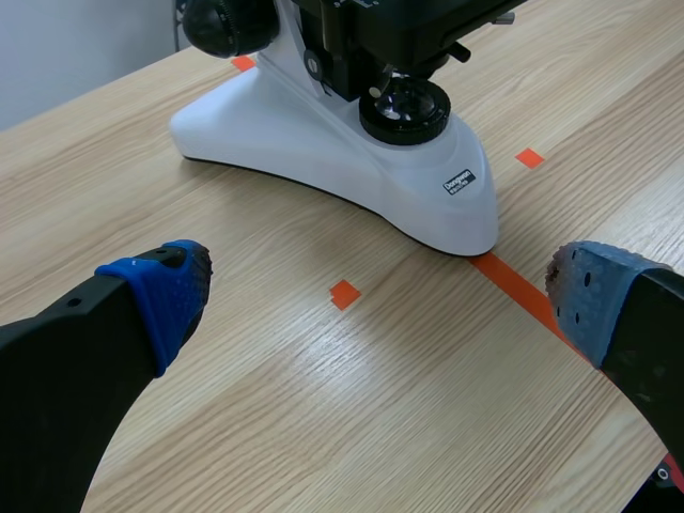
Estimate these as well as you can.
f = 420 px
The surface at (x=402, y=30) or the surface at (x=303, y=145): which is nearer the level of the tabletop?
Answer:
It's the surface at (x=303, y=145).
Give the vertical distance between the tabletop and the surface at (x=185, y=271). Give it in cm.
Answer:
It's 19.3 cm up.
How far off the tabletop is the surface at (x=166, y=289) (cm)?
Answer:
Its height is 19.6 cm.
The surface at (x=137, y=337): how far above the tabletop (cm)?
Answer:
It's 19.6 cm up.
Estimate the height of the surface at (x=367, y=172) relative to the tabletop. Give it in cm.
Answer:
Its height is 5.8 cm.
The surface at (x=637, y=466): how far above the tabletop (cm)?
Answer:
It's 0.0 cm up.
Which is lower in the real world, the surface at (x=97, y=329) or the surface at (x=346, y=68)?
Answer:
The surface at (x=346, y=68) is lower.
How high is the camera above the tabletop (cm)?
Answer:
It's 27.6 cm up.
